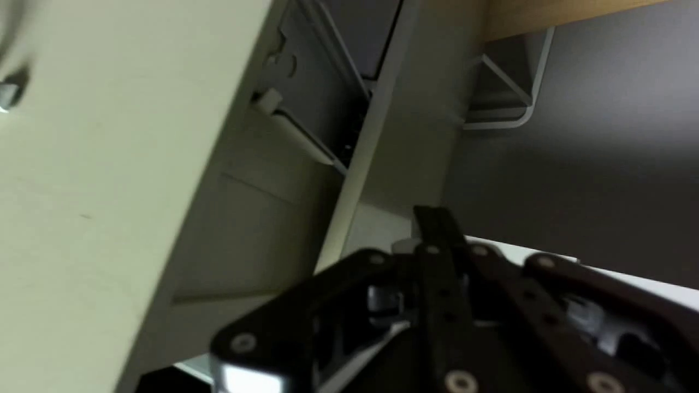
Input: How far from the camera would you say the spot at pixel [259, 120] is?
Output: 17.8 centimetres
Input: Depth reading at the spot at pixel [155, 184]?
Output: 14.7 centimetres
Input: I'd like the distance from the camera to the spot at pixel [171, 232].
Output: 14.1 centimetres
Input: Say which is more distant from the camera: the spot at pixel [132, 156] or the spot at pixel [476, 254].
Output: the spot at pixel [132, 156]
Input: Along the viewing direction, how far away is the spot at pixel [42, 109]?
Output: 16.9 centimetres
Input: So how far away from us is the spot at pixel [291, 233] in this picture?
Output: 23.9 centimetres
